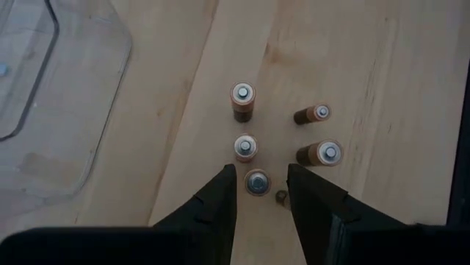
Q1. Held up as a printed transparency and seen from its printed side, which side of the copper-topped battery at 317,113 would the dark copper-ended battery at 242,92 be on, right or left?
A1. left

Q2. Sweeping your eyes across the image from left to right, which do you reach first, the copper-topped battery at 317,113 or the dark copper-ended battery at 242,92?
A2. the dark copper-ended battery

